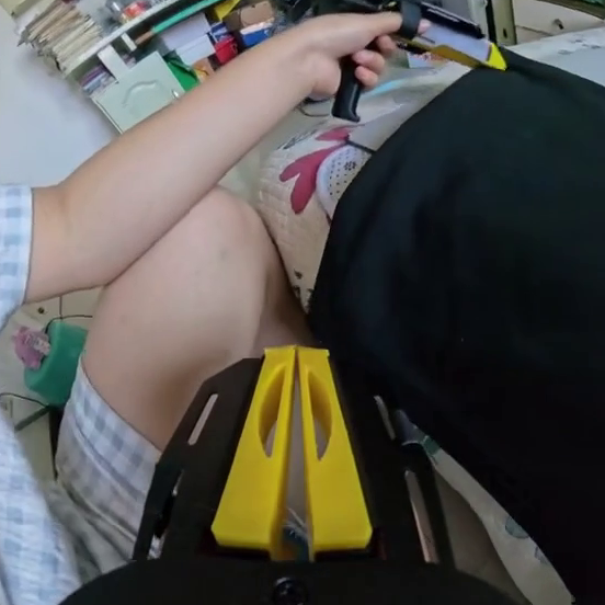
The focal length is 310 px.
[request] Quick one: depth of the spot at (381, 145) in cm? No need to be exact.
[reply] 32 cm
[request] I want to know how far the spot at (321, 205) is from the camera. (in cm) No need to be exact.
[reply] 36 cm
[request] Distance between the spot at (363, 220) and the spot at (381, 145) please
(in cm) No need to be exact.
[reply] 11 cm
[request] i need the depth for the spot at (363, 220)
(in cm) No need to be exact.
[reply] 29 cm
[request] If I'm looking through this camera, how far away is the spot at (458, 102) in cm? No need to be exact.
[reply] 34 cm
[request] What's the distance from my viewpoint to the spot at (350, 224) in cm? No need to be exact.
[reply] 29 cm
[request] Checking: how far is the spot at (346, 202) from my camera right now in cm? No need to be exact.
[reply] 30 cm
